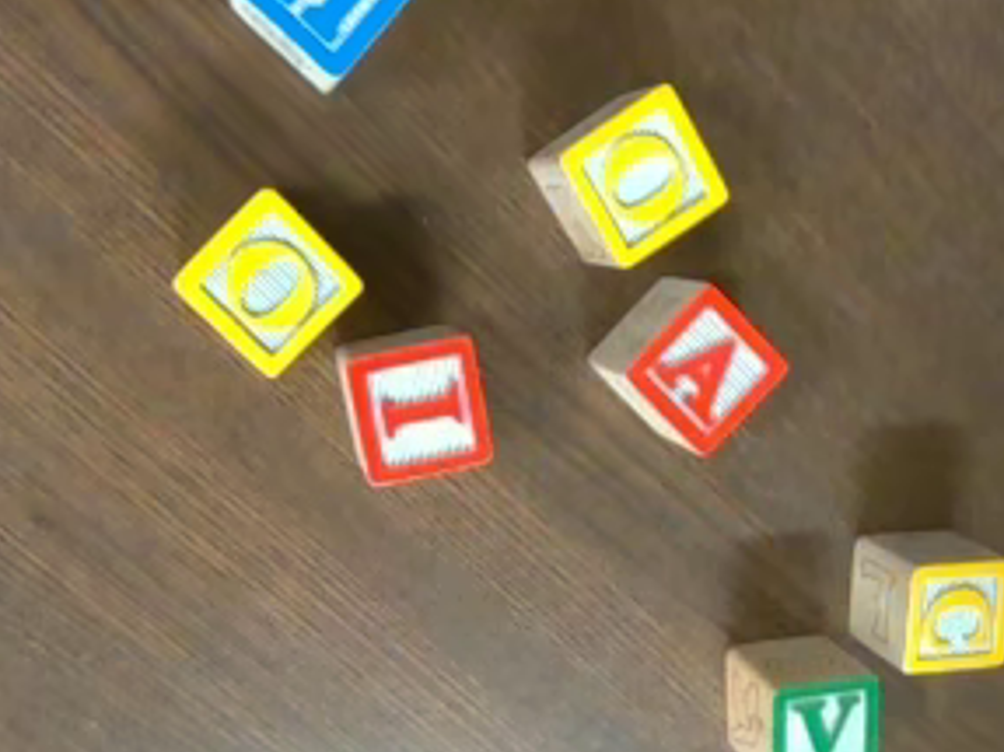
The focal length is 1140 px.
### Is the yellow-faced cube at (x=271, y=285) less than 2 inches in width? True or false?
True

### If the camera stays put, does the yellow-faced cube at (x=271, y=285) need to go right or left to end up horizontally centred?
right

